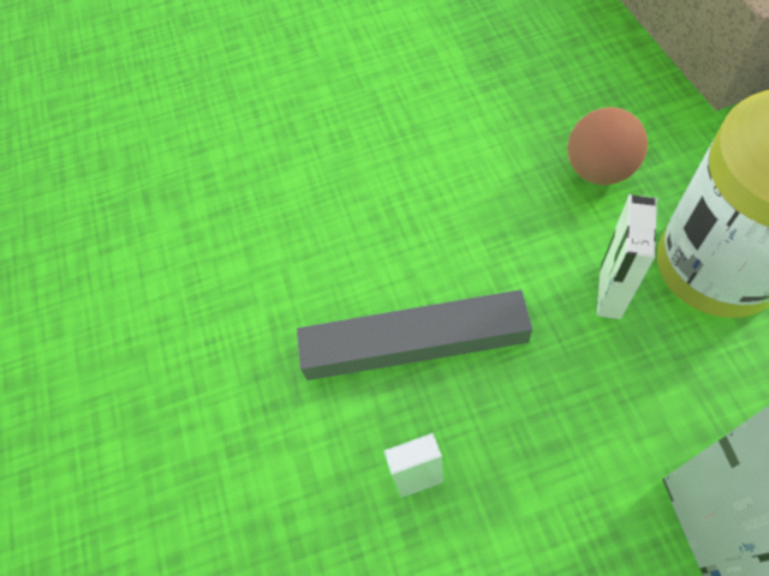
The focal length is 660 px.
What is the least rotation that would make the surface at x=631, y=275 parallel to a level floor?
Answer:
~90 deg
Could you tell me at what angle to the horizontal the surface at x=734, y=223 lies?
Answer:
~90 deg
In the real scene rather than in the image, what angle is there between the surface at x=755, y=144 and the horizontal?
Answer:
~55 deg
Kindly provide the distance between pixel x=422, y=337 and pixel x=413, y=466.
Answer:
~8 centimeters
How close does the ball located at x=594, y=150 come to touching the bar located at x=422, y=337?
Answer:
~7 centimeters
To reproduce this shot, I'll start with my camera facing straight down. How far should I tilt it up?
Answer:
~27 deg
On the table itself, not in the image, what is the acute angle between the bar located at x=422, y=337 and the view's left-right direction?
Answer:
~8 deg
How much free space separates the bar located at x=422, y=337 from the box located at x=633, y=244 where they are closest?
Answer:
~4 centimeters
